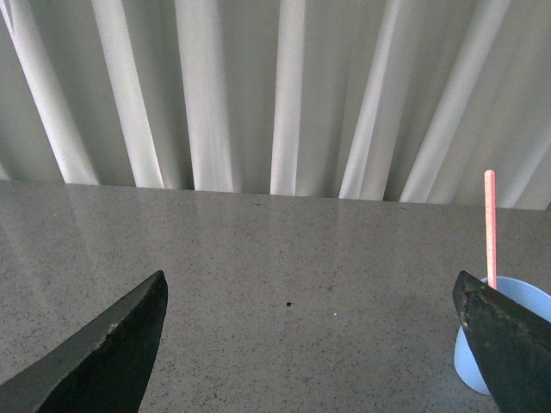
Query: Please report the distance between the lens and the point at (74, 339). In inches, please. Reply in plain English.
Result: Looking through the camera, the point at (74, 339) is about 2.8 inches away.
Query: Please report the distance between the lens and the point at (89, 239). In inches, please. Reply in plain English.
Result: Looking through the camera, the point at (89, 239) is about 21.2 inches away.
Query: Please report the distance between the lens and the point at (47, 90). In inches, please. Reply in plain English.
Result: Looking through the camera, the point at (47, 90) is about 22.7 inches away.
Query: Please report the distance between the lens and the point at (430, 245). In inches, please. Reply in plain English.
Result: Looking through the camera, the point at (430, 245) is about 21.7 inches away.
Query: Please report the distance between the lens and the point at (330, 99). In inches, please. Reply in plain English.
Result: Looking through the camera, the point at (330, 99) is about 23.3 inches away.
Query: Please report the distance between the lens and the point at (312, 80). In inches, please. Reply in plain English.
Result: Looking through the camera, the point at (312, 80) is about 21.7 inches away.
